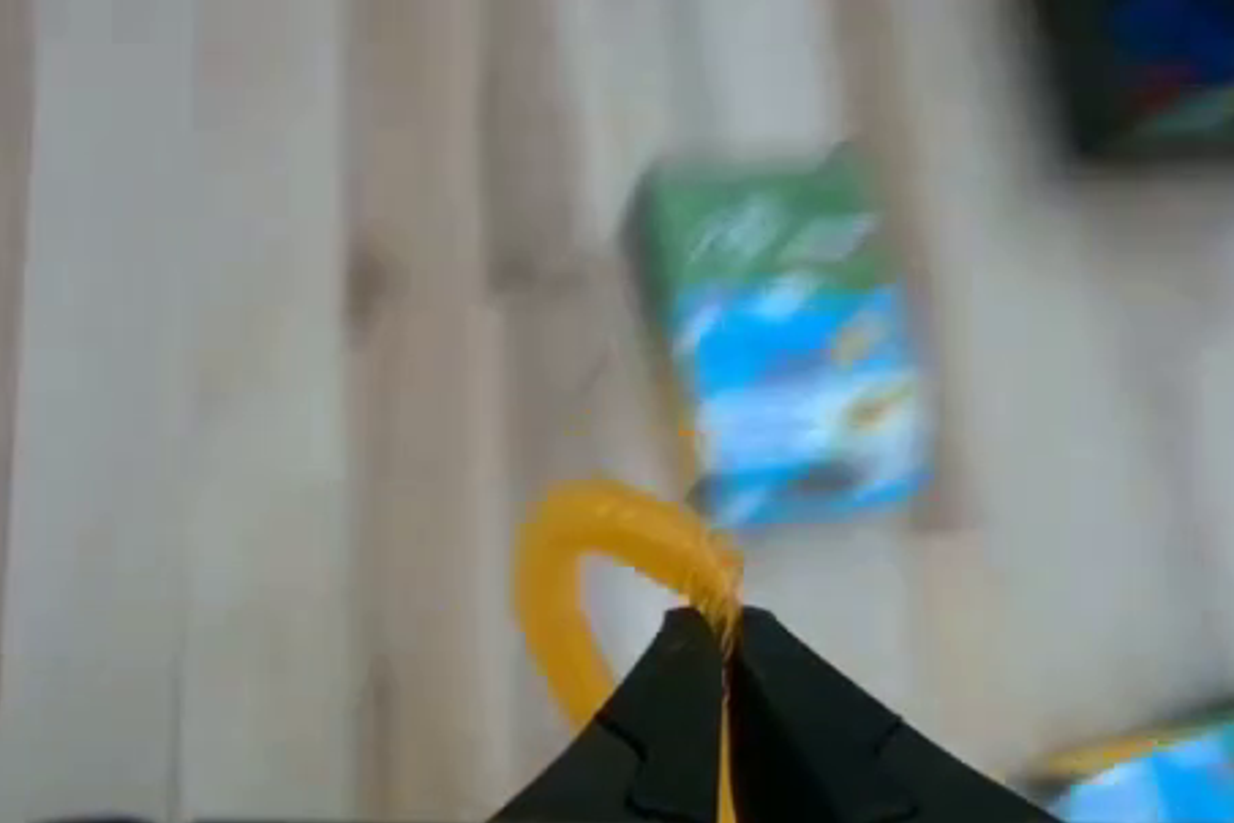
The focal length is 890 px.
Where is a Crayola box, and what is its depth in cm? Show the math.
Position in the image: (794, 371)
Edge pixels: (745, 165), (827, 516)
Size in pixels = sqrt((827 - 745)^2 + (516 - 165)^2) = 360 px
Real size ≈ 11.5 cm
Depth = focal length * real size / size in pixels = 890 * 11.5 / 360 = 28.4 cm
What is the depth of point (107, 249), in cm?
25.8
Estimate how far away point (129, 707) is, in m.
0.23
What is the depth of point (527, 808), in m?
0.06
